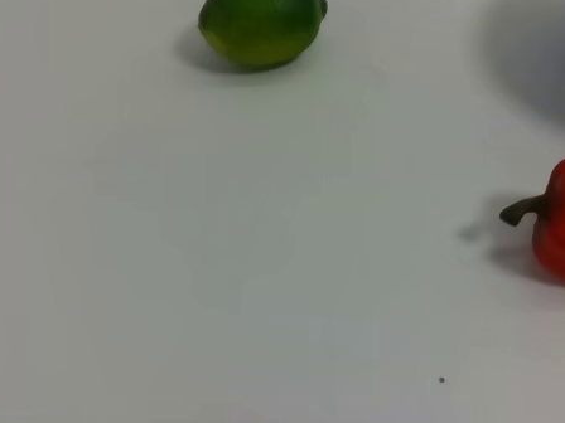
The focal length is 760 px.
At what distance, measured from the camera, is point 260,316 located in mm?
446

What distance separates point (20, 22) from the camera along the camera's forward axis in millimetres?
647

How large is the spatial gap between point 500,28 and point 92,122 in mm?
325

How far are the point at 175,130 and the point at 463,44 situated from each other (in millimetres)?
235

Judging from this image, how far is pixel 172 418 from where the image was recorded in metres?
0.408

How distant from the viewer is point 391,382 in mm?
415

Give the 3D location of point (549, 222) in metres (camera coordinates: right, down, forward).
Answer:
(0.150, 0.006, 0.430)

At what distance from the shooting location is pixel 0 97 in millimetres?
584

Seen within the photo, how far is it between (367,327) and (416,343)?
29mm

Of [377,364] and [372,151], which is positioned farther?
[372,151]

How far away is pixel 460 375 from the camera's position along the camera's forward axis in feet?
1.360

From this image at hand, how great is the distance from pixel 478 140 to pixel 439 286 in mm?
129

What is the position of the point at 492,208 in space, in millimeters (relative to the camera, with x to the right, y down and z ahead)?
(135, -2, 490)

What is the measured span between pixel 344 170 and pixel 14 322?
227mm

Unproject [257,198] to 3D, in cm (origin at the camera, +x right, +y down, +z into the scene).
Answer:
(-1.6, -0.9, 50.6)

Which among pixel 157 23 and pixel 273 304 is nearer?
pixel 273 304

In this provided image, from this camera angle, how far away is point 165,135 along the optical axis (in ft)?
1.804

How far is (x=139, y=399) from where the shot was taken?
1.365 feet

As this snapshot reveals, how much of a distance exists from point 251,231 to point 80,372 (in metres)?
0.133

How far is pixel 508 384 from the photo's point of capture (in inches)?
16.13
